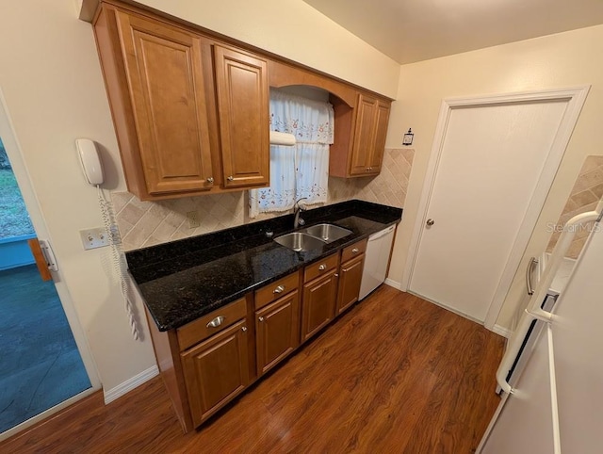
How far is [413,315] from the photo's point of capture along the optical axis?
2395 millimetres

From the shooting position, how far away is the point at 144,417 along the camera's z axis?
1425mm

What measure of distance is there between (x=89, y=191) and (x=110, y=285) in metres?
0.55

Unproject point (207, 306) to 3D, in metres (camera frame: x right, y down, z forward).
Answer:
(-0.45, 0.38, 1.12)

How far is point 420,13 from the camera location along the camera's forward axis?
4.75 ft

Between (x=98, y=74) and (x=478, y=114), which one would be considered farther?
(x=478, y=114)

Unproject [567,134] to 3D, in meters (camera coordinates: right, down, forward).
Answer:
(1.88, -0.65, 1.65)

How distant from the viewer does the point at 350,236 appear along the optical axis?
2.01m

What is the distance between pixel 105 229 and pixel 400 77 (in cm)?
274

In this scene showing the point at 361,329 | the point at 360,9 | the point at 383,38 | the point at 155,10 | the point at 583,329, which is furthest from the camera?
the point at 361,329

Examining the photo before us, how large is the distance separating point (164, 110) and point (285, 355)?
5.59ft

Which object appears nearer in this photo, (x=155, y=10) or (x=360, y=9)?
(x=155, y=10)

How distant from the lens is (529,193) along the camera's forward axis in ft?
6.17

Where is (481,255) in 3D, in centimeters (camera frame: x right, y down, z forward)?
(170, 27, 220)

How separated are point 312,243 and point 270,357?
3.21ft

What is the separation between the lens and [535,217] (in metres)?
1.85

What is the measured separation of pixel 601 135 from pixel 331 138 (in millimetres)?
1855

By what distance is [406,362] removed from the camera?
1.87m

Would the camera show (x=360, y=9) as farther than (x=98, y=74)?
Yes

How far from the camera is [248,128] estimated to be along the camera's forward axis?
4.44 ft

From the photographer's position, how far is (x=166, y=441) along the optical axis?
132 cm

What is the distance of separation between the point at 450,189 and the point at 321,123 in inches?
54.6

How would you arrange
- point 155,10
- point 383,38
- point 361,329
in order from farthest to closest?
point 361,329
point 383,38
point 155,10
